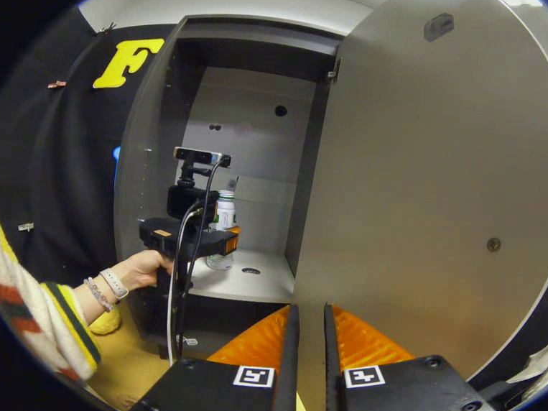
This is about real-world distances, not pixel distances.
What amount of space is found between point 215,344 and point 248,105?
704mm

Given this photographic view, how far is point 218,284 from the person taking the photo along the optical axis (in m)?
0.41

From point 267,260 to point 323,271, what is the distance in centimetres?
29.6

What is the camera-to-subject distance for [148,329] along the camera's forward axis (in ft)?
1.37

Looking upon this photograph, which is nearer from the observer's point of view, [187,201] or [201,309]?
[187,201]

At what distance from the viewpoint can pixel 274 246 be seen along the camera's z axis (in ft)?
2.06

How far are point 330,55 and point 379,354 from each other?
1.794ft

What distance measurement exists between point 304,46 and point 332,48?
0.06m

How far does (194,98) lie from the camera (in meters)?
0.57

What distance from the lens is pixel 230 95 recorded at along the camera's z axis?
0.58 metres

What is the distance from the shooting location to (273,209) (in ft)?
2.02

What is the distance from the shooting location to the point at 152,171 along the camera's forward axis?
17.14 inches

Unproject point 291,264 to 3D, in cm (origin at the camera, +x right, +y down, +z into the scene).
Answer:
(4.0, 15.8, 53.2)

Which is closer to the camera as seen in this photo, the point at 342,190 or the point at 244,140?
the point at 342,190

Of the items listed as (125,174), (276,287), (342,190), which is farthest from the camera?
(276,287)

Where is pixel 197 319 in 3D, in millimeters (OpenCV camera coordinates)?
(-216, 337, 521)

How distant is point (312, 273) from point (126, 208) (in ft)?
1.11

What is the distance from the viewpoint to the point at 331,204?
298mm

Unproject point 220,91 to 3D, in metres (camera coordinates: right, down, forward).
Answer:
(-0.168, -0.366, 0.579)

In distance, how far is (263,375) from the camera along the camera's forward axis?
0.207ft

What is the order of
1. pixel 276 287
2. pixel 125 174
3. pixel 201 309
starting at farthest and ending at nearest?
pixel 201 309
pixel 276 287
pixel 125 174

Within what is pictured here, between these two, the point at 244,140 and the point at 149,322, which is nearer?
the point at 149,322

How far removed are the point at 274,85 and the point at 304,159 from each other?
279 mm
